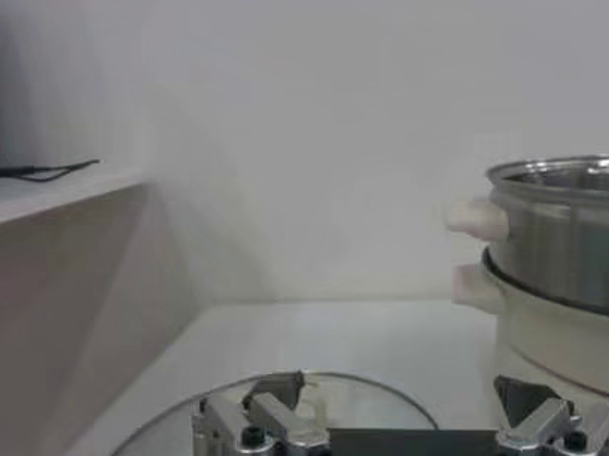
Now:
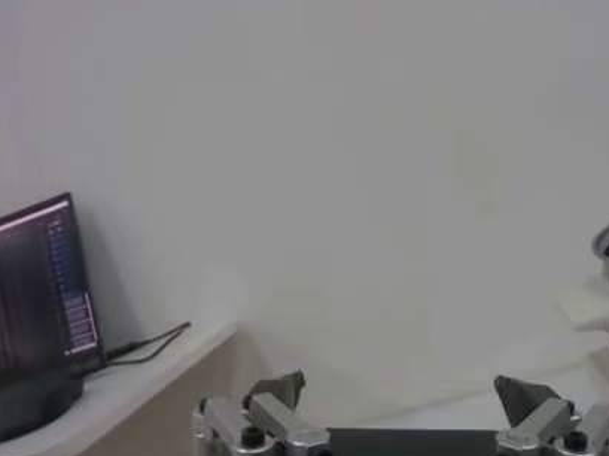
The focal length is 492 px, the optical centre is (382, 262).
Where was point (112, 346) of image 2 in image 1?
[8, 164]
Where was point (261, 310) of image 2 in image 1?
[176, 168]
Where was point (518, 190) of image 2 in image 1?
[450, 120]
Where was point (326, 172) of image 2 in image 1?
[274, 47]
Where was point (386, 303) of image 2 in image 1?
[301, 193]
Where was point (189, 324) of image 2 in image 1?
[98, 161]
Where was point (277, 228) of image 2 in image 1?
[211, 90]
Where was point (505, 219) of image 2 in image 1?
[430, 144]
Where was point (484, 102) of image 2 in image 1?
[443, 25]
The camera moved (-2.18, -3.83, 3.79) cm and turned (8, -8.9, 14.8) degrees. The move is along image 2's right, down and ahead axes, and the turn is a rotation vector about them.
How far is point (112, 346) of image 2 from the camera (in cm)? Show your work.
In image 1: (8, 164)
Lens distortion: small
With the camera's turn undone = (8, 164) rotated by (-8, 8.9, -14.8) degrees = (115, 318)
Parallax in y = 318 − 346 = -28 px
Pixels from centre = 318 − 262 = 56 px
Depth = (focal length × move down − pixels from centre × move ahead) ÷ parallax = (492 × (-3.83) − 56 × 3.79) ÷ (-28) = (-1884.36 − 212.24) ÷ (-28) = -2096.6 ÷ (-28) = 74.9 cm
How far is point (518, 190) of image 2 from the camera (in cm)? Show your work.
In image 1: (450, 120)
Lens distortion: small
With the camera's turn undone = (450, 120) rotated by (-8, 8.9, -14.8) degrees = (496, 166)
Parallax in y = 166 − 190 = -24 px
Pixels from centre = 166 − 262 = -96 px
Depth = (focal length × move down − pixels from centre × move ahead) ÷ parallax = (492 × (-3.83) − (-96) × 3.79) ÷ (-24) = (-1884.36 − (-363.84)) ÷ (-24) = -1520.52 ÷ (-24) = 63.4 cm
